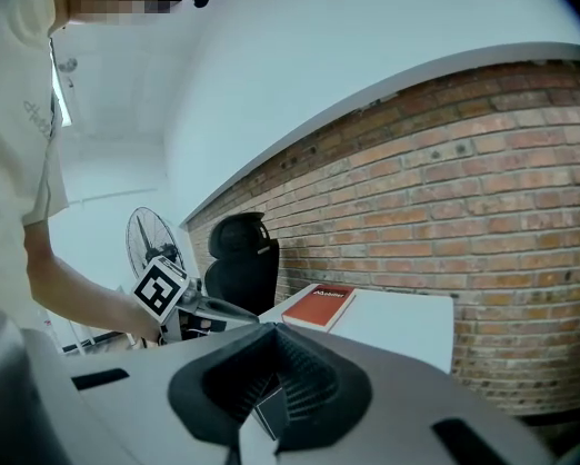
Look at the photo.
Can you tell how far pixel (142, 167) is from the camera? Roughly is fine. Reply in plain English. From the viewpoint of this photo, pixel (142, 167) is 210 cm away.
Could you check if pixel (309, 189) is closer to the camera than 37 cm? Answer yes or no. No
Say the depth of pixel (342, 157). Roughly is fine. Reply in plain English. The distance from the camera to pixel (342, 157) is 63 cm.
From where this photo was taken, how far away is pixel (212, 285)? Roughly is fine. Reply in plain English. The range from the camera to pixel (212, 285) is 50 cm.
For pixel (121, 187) and pixel (280, 236), which is farther from the camera? Reply in plain English. Of pixel (121, 187) and pixel (280, 236), the more distant from the viewpoint is pixel (121, 187).
